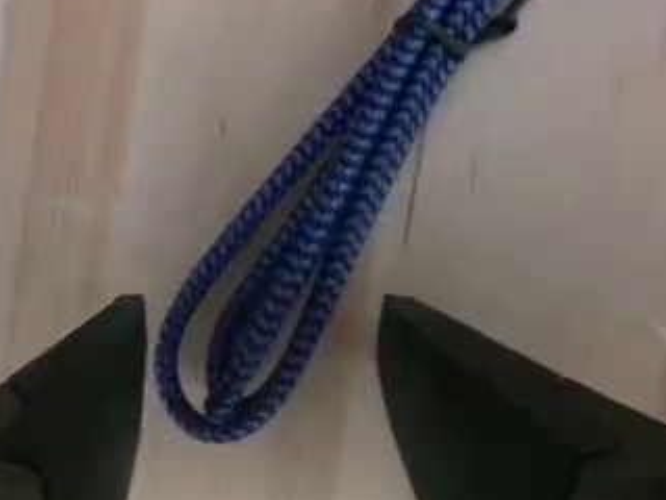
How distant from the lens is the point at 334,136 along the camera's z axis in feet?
0.341

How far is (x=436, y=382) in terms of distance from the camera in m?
0.091

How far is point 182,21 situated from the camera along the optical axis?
10.8cm

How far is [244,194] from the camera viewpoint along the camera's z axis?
10.8cm

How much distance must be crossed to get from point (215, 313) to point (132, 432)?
27mm

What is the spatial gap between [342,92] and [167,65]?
3.0cm

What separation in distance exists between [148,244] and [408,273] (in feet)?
0.137

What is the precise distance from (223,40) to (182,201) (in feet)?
0.089

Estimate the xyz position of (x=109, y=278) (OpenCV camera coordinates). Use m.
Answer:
(-0.038, 0.005, 0.110)

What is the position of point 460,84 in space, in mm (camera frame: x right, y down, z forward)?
(19, -25, 107)

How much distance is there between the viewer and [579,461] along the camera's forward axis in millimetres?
66

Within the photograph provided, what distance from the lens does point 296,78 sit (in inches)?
4.25

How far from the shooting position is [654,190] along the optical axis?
0.107 meters

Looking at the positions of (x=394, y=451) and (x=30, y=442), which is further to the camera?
(x=394, y=451)

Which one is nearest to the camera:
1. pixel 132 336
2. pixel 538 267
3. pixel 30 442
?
pixel 30 442

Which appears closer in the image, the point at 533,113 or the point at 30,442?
the point at 30,442

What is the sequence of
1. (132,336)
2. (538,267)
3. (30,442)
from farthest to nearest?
(538,267) → (132,336) → (30,442)

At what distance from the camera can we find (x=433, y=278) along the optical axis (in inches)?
4.23

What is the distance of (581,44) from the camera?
4.20 inches

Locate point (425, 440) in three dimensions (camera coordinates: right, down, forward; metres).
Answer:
(0.012, 0.025, 0.094)

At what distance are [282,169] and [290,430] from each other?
0.041 meters

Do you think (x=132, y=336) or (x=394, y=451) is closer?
(x=132, y=336)

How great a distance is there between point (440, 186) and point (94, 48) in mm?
61
